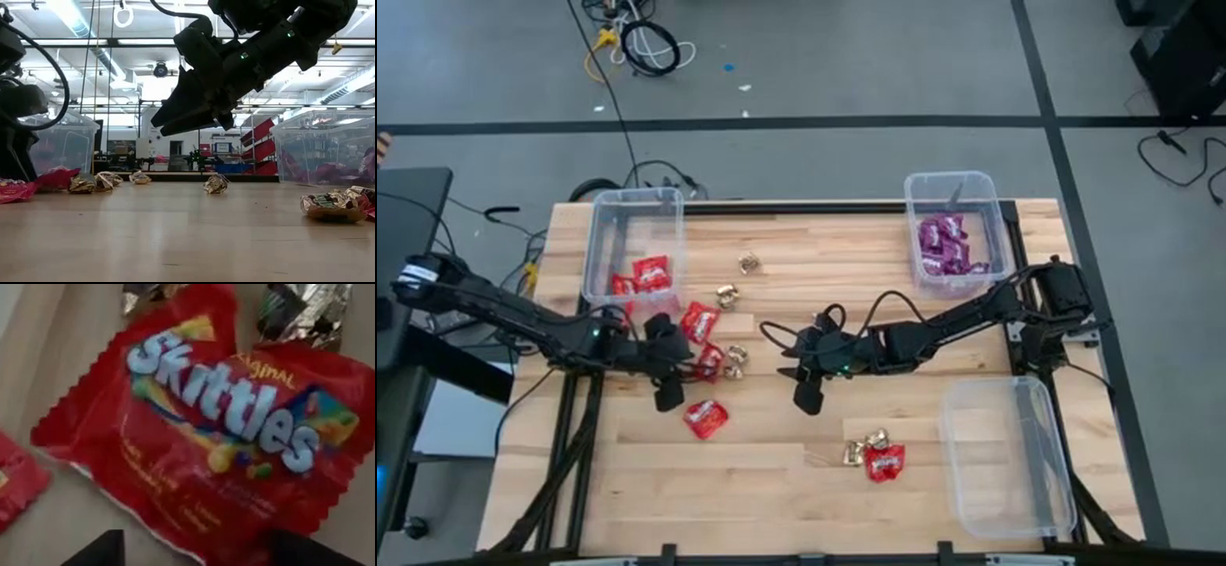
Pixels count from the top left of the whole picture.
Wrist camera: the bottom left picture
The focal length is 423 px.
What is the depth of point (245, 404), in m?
0.093
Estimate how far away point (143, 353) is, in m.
0.106
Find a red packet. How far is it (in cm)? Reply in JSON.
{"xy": [223, 427], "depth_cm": 9.6}
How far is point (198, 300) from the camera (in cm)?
11.0
